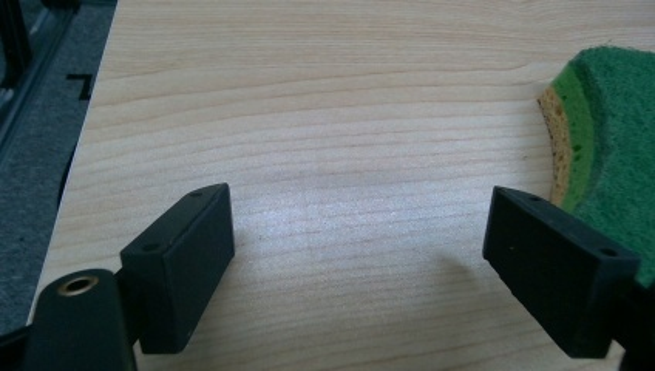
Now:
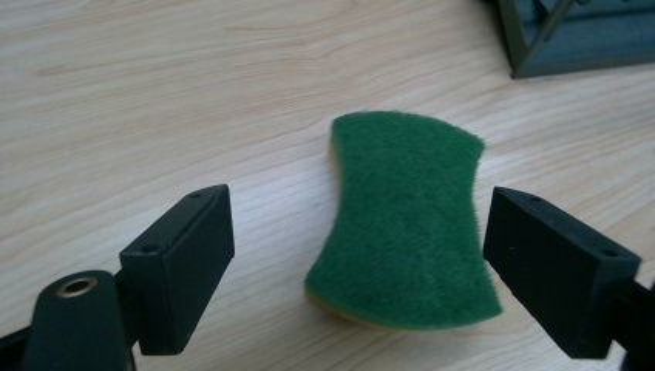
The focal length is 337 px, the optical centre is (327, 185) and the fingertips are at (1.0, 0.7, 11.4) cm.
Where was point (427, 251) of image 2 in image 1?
out of view
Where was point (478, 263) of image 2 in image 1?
out of view
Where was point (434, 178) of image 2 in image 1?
out of view
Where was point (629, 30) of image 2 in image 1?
out of view
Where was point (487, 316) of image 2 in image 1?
out of view
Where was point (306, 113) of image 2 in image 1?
[506, 55]
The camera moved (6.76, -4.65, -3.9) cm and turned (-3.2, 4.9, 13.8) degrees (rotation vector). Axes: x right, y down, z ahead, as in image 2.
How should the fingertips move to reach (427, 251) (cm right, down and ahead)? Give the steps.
Same point in image 1: out of view, so can't triangulate
Estimated depth ≈ 13.6 cm
Right of the camera = (x - centre x) × depth / focal length = (427 - 327) × 13.6 / 337 = 4.0 cm
Down from the camera = (y - centre y) × depth / focal length = (251 - 185) × 13.6 / 337 = 2.7 cm
Offset = (right, down, depth) - fingertips = (4.0, 2.7, 13.6) - (1.0, 0.7, 11.4) = (3.0, 2.0, 2.2) cm
Would the fingertips close on that exact spot? no
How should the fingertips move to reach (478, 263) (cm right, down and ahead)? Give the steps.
Same point in image 1: out of view, so can't triangulate
Estimated depth ≈ 13.7 cm
Right of the camera = (x - centre x) × depth / focal length = (478 - 327) × 13.7 / 337 = 6.1 cm
Down from the camera = (y - centre y) × depth / focal length = (263 - 185) × 13.7 / 337 = 3.2 cm
Offset = (right, down, depth) - fingertips = (6.1, 3.2, 13.7) - (1.0, 0.7, 11.4) = (5.1, 2.5, 2.3) cm
Would the fingertips close on that exact spot? no
